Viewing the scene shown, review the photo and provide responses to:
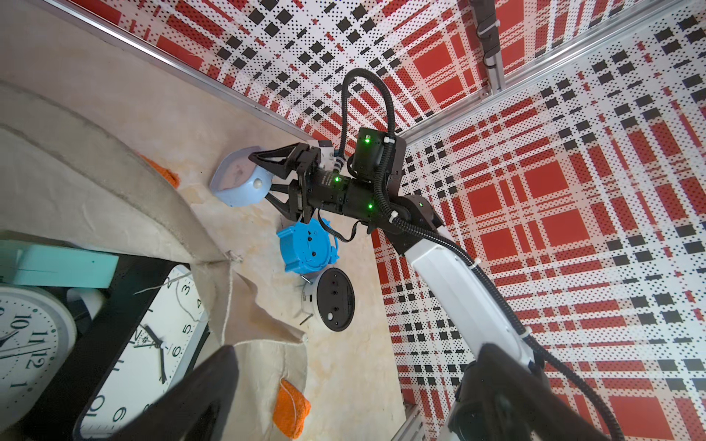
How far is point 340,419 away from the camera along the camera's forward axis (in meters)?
0.48

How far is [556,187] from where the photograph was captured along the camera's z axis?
593mm

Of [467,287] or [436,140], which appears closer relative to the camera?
[467,287]

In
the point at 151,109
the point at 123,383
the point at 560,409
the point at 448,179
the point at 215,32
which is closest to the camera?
the point at 560,409

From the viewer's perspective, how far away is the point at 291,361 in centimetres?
25.3

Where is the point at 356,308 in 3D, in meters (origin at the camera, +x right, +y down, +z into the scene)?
(0.001, 0.216, 0.627)

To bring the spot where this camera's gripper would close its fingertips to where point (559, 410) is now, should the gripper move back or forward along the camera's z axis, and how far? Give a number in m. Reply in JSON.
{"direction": "back", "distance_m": 0.033}

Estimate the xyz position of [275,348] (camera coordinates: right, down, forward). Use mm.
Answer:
(-84, 128, 259)

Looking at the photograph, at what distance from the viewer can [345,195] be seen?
35.1 cm

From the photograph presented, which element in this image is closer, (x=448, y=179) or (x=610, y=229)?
(x=610, y=229)

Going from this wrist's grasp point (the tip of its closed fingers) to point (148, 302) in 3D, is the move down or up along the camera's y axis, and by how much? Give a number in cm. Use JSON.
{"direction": "down", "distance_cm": 2.3}

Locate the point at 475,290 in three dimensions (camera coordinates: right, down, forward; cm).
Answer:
(13.7, 7.8, 28.5)

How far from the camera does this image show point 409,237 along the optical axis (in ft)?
1.00

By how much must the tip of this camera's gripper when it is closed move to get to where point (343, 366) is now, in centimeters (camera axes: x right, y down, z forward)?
(-2.7, 25.0, 43.8)

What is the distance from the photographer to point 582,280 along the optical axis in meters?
0.55

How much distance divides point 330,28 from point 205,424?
0.54m

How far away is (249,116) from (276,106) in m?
0.11

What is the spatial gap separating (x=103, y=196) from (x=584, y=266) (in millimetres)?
781

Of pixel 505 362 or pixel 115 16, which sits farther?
pixel 115 16

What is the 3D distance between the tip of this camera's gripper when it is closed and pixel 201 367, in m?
0.05

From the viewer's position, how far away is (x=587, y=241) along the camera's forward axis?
551 millimetres

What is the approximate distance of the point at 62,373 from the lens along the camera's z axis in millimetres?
198

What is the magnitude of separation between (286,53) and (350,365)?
24.80 inches

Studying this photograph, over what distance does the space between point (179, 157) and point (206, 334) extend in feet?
0.81

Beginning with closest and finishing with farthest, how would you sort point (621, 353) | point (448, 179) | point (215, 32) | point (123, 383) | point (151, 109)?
point (123, 383) < point (151, 109) < point (215, 32) < point (621, 353) < point (448, 179)

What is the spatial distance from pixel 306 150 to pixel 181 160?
7.65 inches

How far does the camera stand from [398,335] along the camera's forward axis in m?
0.78
